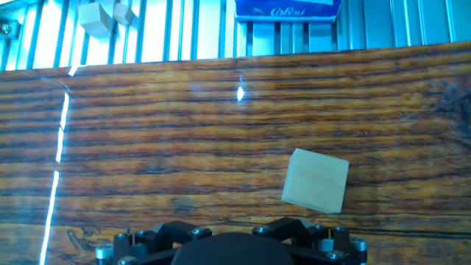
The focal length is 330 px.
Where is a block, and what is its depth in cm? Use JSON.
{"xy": [316, 175], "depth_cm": 37.4}
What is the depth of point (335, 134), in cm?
44.3
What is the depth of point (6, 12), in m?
0.505
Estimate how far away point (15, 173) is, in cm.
45.3
